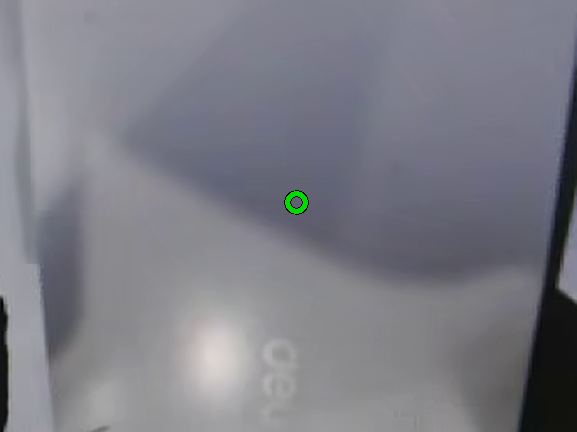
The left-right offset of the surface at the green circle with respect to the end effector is 0.6 cm to the right.
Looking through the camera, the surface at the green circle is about 9.5 cm away.
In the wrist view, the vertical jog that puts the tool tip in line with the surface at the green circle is 2.9 cm up.
